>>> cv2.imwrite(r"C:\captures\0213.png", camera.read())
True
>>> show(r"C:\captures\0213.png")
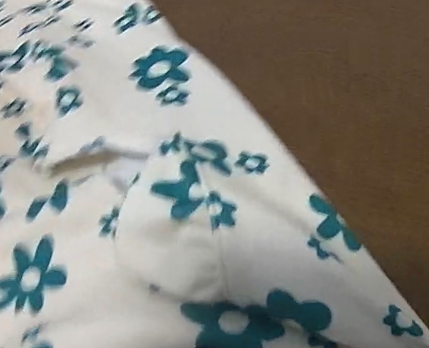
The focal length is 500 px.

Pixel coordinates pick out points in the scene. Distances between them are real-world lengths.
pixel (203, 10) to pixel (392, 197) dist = 18 cm.
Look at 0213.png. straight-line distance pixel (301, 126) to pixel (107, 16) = 14 cm.
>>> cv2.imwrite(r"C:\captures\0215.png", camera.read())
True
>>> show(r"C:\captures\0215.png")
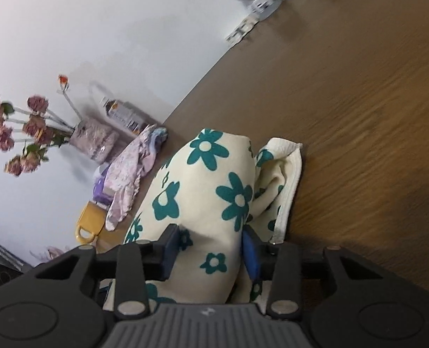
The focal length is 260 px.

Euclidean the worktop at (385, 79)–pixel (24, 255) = 311 cm.
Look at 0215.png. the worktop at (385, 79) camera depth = 15 cm.
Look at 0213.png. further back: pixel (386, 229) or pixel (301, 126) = Pixel (301, 126).
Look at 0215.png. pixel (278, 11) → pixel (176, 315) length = 60 cm.
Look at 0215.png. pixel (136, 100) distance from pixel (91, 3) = 36 cm.
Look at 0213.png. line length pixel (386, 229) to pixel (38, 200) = 15 cm.
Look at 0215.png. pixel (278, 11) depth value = 48 cm.
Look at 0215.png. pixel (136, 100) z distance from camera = 82 cm.
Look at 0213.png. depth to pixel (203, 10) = 32 cm.
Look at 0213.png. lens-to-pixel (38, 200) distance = 20 cm.
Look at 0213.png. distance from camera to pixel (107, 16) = 29 cm.
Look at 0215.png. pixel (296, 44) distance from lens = 31 cm.
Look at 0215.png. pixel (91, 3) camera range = 58 cm.
